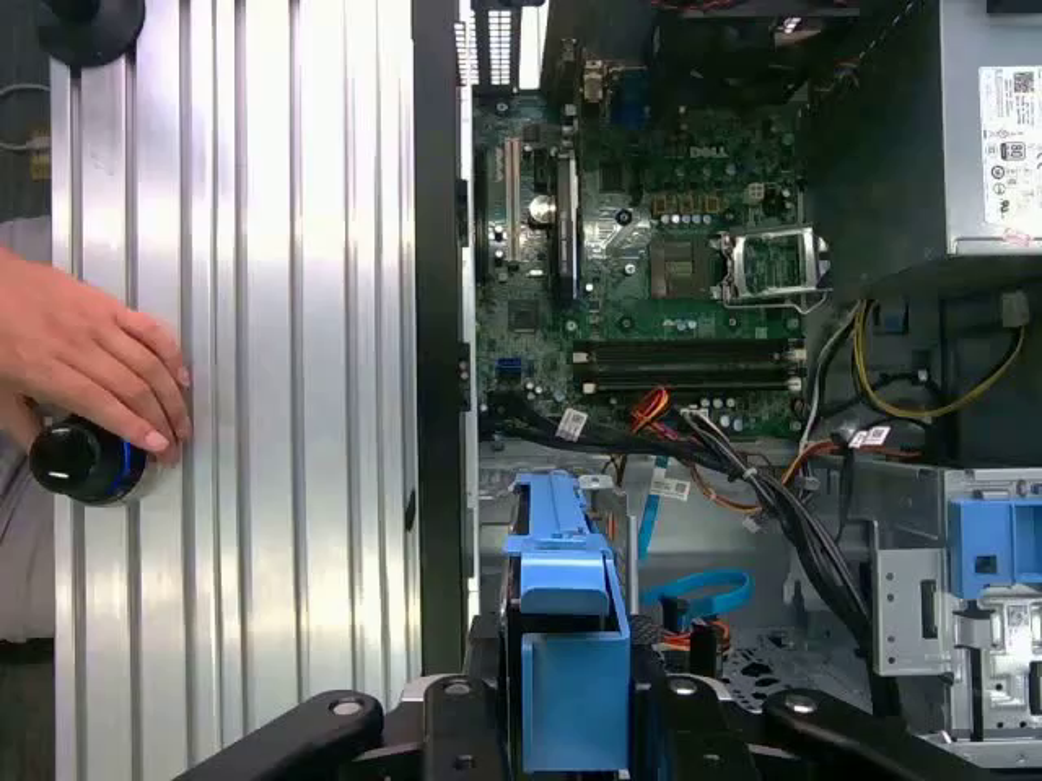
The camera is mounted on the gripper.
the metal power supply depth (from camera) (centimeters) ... 33
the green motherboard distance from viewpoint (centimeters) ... 45
